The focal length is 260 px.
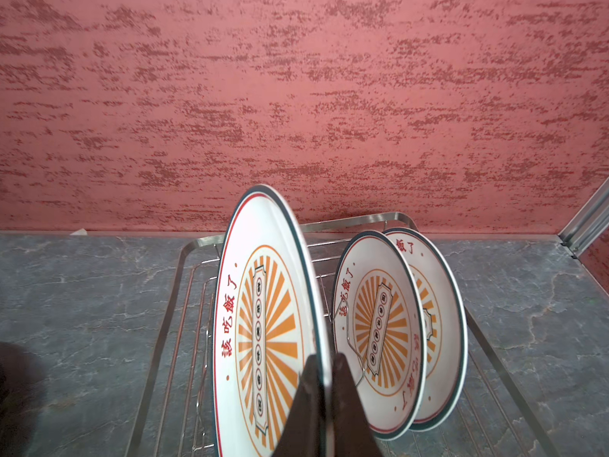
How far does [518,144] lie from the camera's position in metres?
0.373

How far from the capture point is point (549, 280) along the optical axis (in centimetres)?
40.1

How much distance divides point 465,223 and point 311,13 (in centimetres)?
42.4

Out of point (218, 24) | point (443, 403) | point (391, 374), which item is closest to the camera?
point (443, 403)

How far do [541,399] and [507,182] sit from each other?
299 millimetres

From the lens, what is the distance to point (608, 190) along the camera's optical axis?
1.338ft

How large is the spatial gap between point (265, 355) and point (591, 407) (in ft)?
1.321

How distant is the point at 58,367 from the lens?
360 mm

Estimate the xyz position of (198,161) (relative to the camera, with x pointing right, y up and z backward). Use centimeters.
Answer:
(-16.7, 10.1, -42.6)

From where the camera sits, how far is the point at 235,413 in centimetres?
19.1

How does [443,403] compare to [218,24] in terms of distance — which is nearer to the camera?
[443,403]

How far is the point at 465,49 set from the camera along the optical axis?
0.972 ft

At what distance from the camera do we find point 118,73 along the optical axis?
0.344 meters

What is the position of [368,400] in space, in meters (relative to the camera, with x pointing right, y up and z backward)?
(0.066, -0.163, -0.264)

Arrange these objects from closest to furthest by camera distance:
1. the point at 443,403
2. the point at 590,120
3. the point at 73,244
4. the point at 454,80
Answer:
the point at 443,403 → the point at 454,80 → the point at 590,120 → the point at 73,244

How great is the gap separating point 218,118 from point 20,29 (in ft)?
0.744

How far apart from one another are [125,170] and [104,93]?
11.8 centimetres

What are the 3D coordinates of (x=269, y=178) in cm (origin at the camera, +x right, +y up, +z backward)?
(-5.7, 7.8, -43.9)

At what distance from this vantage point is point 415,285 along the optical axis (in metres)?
0.199

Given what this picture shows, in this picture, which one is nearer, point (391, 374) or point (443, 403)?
point (443, 403)

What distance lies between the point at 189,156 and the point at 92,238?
26.5 centimetres

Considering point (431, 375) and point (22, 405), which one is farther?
point (22, 405)

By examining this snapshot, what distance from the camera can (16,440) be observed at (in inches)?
12.19
